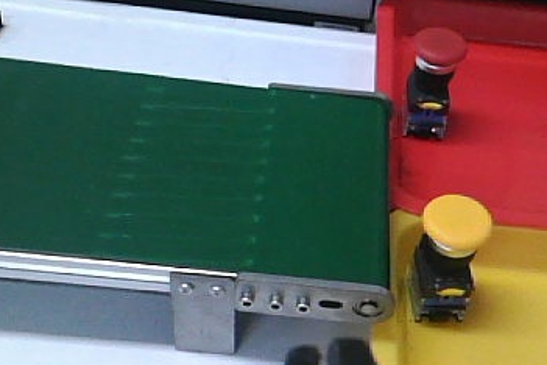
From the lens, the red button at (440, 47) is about 51.9 centimeters away.
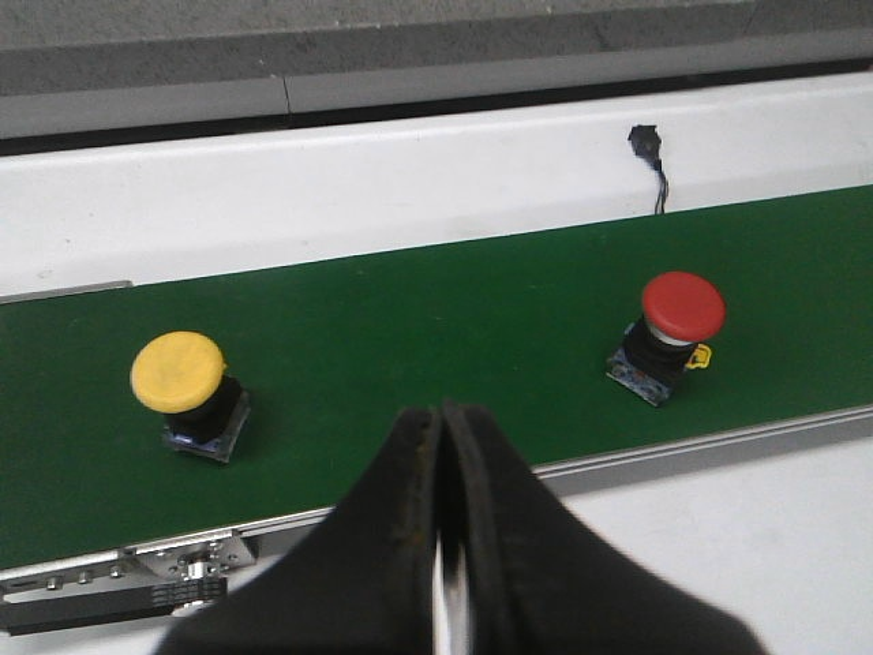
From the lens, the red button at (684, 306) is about 32.1 centimeters away.
